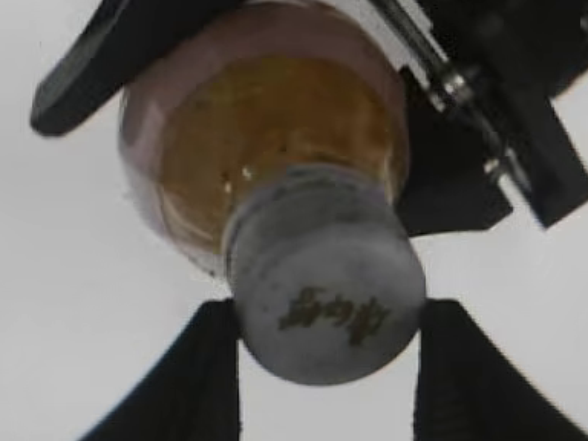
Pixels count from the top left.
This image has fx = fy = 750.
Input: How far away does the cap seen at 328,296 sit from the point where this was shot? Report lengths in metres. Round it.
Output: 0.11 metres.
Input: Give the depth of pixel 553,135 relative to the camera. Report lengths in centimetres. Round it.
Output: 17 centimetres.
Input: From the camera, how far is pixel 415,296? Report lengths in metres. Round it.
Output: 0.11 metres.
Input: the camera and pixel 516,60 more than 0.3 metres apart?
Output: No.
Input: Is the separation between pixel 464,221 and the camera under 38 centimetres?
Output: Yes.
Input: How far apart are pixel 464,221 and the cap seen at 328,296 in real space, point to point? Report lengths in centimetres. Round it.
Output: 8 centimetres.
